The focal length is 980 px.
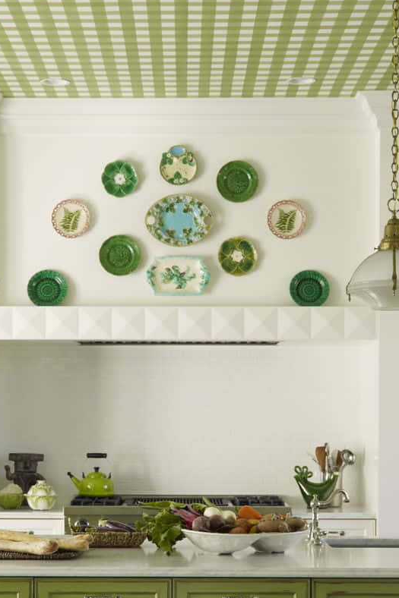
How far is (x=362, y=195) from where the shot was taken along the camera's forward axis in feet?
18.2

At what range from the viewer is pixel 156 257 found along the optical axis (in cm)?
553

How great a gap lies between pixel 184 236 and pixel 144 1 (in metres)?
1.63

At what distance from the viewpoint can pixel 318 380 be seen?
593 centimetres

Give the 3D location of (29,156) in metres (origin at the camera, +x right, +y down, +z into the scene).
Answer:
(-0.96, -0.80, 5.56)

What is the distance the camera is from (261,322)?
17.7ft

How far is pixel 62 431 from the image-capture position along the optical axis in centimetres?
591

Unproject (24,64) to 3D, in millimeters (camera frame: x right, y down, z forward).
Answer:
(-878, -1176, 4980)

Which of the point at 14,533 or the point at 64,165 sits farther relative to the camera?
the point at 64,165

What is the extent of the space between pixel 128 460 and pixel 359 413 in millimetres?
1425

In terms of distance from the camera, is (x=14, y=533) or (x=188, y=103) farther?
(x=188, y=103)

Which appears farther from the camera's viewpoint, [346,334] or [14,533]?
[346,334]

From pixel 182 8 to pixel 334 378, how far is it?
2.57 metres

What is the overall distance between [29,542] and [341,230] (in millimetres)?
2777

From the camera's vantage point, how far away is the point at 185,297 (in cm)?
551

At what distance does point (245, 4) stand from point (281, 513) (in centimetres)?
264

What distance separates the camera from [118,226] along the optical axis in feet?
18.2

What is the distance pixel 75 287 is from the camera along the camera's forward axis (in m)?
5.51

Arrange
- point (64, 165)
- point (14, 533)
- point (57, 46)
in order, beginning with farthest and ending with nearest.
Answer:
point (64, 165)
point (57, 46)
point (14, 533)

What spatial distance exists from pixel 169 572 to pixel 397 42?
2285mm

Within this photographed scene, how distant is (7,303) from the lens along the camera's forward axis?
18.1 feet

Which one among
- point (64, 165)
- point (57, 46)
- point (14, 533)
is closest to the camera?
point (14, 533)

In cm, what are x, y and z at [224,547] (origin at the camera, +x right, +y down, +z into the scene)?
(9, 90, 352)
